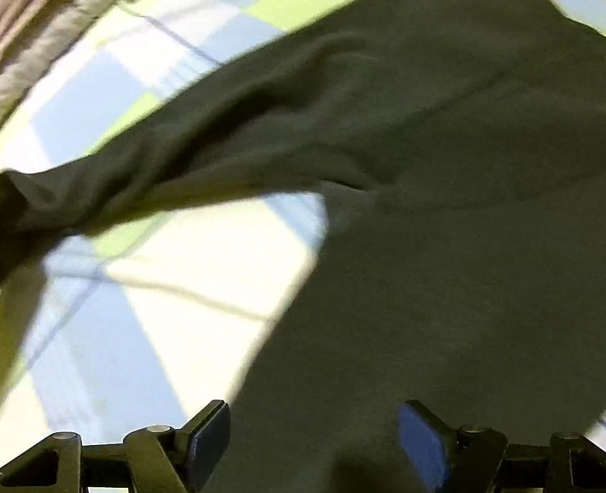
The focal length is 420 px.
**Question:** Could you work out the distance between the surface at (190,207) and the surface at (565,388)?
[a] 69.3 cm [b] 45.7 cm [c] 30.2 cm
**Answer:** [c] 30.2 cm

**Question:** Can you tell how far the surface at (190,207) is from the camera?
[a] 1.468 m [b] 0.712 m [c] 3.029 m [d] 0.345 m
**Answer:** [d] 0.345 m

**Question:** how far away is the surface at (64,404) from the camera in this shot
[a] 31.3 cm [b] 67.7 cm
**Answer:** [a] 31.3 cm

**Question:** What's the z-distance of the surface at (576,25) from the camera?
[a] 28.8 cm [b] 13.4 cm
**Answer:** [a] 28.8 cm

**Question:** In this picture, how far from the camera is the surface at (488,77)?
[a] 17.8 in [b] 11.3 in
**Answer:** [b] 11.3 in

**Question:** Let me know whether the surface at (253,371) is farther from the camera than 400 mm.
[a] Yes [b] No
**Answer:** [b] No

